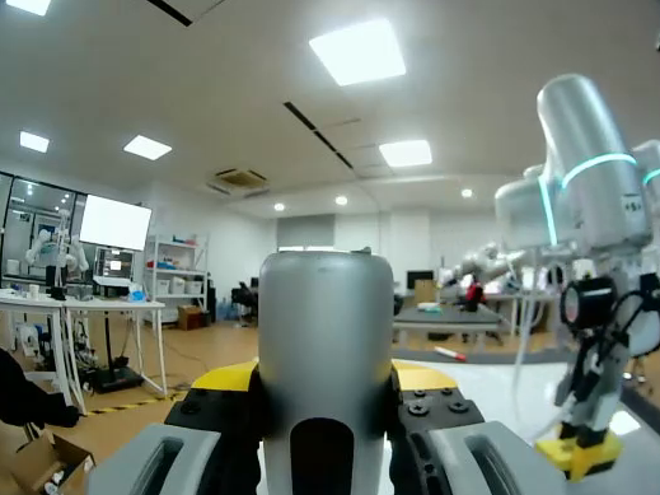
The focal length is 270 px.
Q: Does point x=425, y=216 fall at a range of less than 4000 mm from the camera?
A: no
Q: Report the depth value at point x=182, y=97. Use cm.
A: That's 205.2 cm.
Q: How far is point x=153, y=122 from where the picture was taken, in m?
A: Close to 2.374 m.
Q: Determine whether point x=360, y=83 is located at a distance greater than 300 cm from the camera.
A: no
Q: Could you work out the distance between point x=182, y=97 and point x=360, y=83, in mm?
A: I get 1711 mm.
